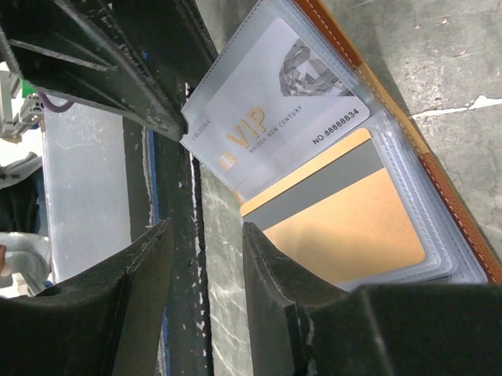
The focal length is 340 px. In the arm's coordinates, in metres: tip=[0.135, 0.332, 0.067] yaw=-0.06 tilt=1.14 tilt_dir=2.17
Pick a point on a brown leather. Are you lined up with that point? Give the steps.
Brown leather: pixel (453, 199)
Spot straight below the gripper: (271, 219)
Offset right in the picture ~ 0.075 m
Offset up in the picture ~ 0.016 m
Picture right, in the arm's axes = (cos(yaw), sin(yaw)) = (cos(-0.06), sin(-0.06)) = (0.998, -0.060)
Picture up, in the arm's axes = (-sin(yaw), cos(yaw)) = (0.060, 0.998)
Move = offset right * picture right + offset up * picture up = 0.075 * (0.998, -0.060) + 0.016 * (0.060, 0.998) = (0.076, 0.011) m
New position = tip + move = (0.135, 0.332) + (0.076, 0.011) = (0.211, 0.343) m
Distance to move = sqrt(0.076**2 + 0.011**2) = 0.077 m
Lined up (within 0.02 m)? 0.077 >= 0.02, so no
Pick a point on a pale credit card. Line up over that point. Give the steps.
Pale credit card: pixel (282, 109)
Spot straight below the gripper: (271, 219)
Offset right in the picture ~ 0.015 m
Offset up in the picture ~ 0.052 m
Picture right, in the arm's axes = (cos(yaw), sin(yaw)) = (cos(-0.06), sin(-0.06)) = (0.998, -0.060)
Picture up, in the arm's axes = (-sin(yaw), cos(yaw)) = (0.060, 0.998)
Move = offset right * picture right + offset up * picture up = 0.015 * (0.998, -0.060) + 0.052 * (0.060, 0.998) = (0.018, 0.051) m
New position = tip + move = (0.135, 0.332) + (0.018, 0.051) = (0.153, 0.383) m
Distance to move = sqrt(0.018**2 + 0.051**2) = 0.054 m
Lined up to begin with (within 0.02 m)? 0.054 >= 0.02, so no
